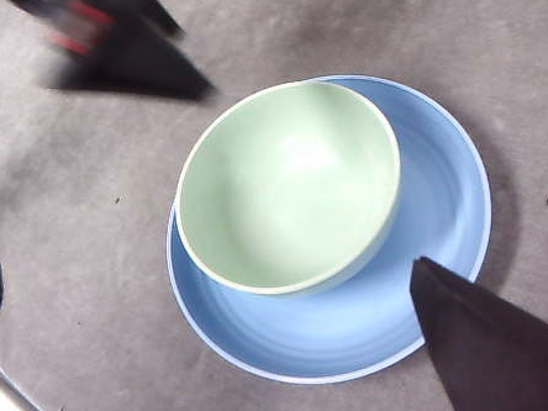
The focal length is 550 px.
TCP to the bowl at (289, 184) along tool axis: 234 mm
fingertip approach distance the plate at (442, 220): 176 mm
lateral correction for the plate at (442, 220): right
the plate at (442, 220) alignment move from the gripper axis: right: 134 mm; down: 84 mm
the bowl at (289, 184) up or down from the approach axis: down
